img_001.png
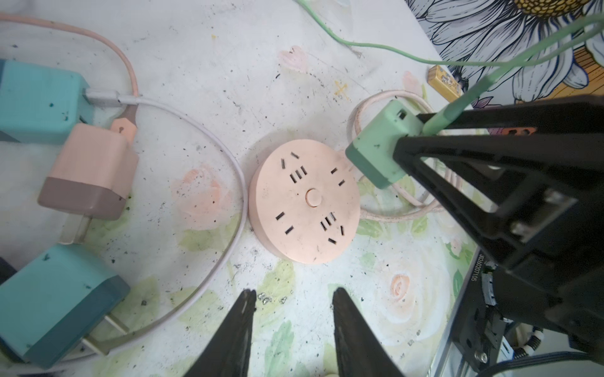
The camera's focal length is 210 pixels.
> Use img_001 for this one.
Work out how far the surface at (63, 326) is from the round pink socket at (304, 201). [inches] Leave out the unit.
6
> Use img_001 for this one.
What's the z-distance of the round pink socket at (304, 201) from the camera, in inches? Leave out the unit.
7
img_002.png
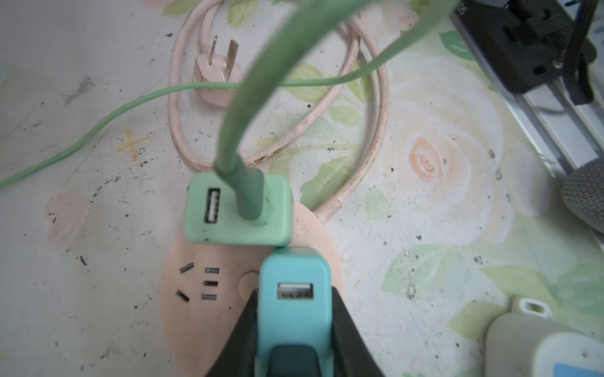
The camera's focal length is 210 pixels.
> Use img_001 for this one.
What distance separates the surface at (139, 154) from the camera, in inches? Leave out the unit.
6
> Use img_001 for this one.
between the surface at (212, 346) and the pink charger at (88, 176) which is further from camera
pink charger at (88, 176)
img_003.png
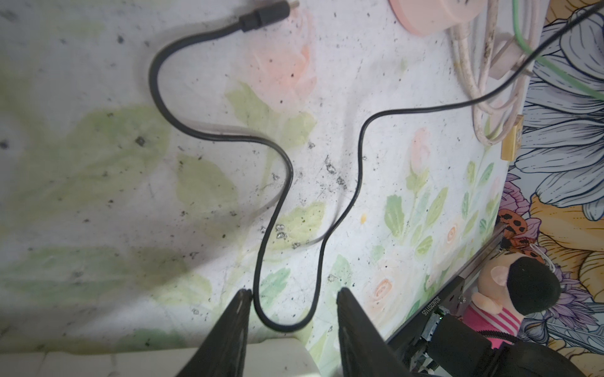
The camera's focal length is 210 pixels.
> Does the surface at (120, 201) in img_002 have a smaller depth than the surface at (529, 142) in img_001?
no
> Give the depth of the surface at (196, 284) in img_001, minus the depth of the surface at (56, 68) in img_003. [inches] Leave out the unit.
4
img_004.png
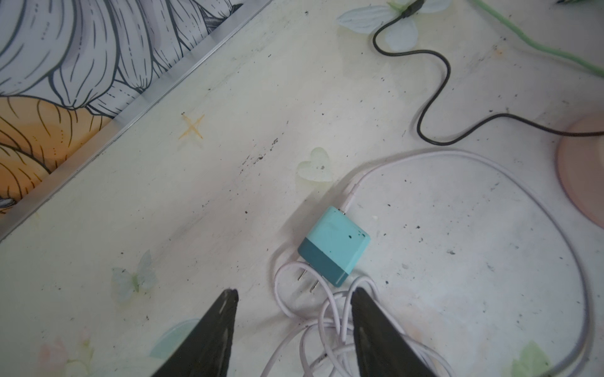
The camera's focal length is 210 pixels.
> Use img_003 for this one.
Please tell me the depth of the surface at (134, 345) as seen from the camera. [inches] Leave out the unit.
4
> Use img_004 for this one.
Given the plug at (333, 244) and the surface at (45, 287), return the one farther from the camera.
surface at (45, 287)
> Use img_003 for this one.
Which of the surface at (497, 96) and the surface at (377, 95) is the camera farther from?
surface at (497, 96)
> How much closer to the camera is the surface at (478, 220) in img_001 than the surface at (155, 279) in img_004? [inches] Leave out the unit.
3
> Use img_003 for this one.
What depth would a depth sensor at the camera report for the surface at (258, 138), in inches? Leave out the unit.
4
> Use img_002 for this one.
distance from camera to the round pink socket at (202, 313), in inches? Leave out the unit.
4
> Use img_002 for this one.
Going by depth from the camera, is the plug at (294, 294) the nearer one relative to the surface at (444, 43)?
yes
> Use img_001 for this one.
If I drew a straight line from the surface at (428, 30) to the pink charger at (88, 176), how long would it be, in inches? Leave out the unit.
23
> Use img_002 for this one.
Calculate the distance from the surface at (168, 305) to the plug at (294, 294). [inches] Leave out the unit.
3
